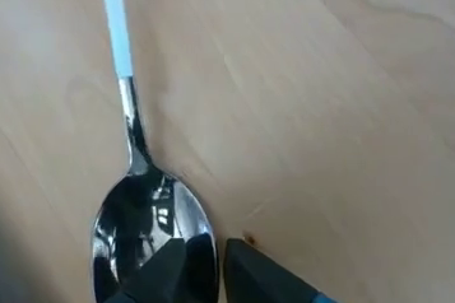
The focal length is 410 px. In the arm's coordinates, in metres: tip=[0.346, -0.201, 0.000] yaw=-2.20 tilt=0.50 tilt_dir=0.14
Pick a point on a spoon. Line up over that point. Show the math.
Spoon: at (144, 227)
Going straight down, the gripper lands at: (205, 258)
Gap right in the picture: about -0.014 m
Gap up in the picture: about 0.008 m
Picture right, in the arm's axes = (cos(yaw), sin(yaw)) = (cos(-2.20), sin(-2.20)) = (-0.589, -0.808)
Picture up, in the arm's axes = (-sin(yaw), cos(yaw)) = (0.808, -0.589)
Move = gap right * picture right + gap up * picture up = -0.014 * (-0.589, -0.808) + 0.008 * (0.808, -0.589) = (0.015, 0.007) m
Target = tip + move = (0.346, -0.201) + (0.015, 0.007) = (0.361, -0.194) m
Distance to move = sqrt(0.015^2 + 0.007^2) = 0.017 m
Lined up before the move (within 0.02 m)? 0.017 < 0.02, so yes
